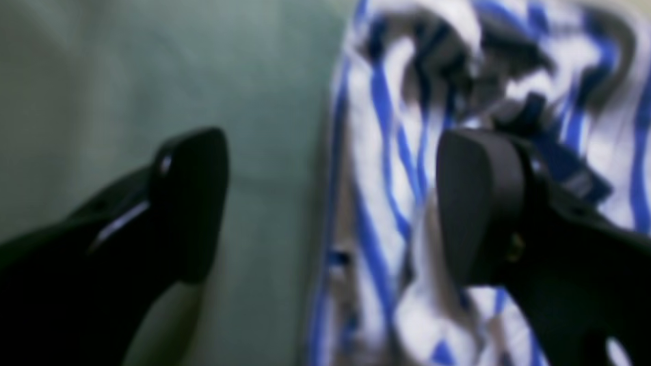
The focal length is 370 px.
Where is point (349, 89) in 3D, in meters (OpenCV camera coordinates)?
(0.010, -0.037, 0.145)

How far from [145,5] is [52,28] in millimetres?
33

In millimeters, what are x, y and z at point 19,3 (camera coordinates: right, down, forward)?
(-106, -63, 129)

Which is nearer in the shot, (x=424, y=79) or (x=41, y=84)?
(x=41, y=84)

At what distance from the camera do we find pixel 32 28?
12.9cm

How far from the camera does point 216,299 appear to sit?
5.32 inches

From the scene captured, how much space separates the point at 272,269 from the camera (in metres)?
0.144

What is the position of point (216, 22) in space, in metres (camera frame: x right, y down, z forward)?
(-0.045, -0.067, 0.154)

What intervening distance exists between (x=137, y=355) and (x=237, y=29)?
5.05 inches

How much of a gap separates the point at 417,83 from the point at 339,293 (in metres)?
0.096

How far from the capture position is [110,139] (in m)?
0.132

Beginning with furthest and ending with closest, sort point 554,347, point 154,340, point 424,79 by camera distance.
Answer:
point 424,79
point 154,340
point 554,347

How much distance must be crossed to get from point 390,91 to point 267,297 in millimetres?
92

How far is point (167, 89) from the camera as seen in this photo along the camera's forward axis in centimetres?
14.3

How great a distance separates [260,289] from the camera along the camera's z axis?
0.141 m

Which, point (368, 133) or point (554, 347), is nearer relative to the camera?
point (554, 347)

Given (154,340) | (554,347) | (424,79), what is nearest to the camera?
(554,347)

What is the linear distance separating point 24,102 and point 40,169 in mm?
24

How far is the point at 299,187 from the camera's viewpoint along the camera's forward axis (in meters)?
0.153

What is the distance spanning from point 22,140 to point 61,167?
1.5cm

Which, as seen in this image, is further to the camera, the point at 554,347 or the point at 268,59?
the point at 268,59

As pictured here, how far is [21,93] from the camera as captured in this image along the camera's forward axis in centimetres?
12.4

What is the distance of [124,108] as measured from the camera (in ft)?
0.446
